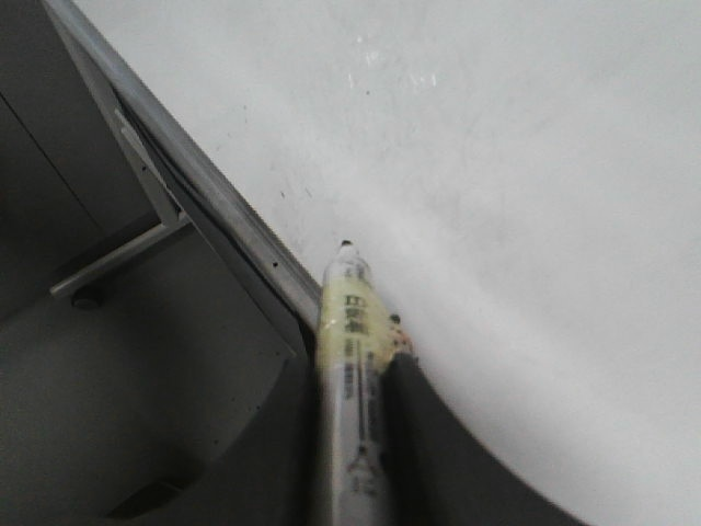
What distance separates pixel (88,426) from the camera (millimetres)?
It's about 1209 millimetres away.
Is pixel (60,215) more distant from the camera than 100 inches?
no
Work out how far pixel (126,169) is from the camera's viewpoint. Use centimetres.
Pixel (126,169) sits about 116.8 centimetres away.
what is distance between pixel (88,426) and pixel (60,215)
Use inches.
Around 18.6 inches.
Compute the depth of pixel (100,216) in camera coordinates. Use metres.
About 1.233 metres from the camera.
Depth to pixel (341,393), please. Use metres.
That's 0.100 metres.
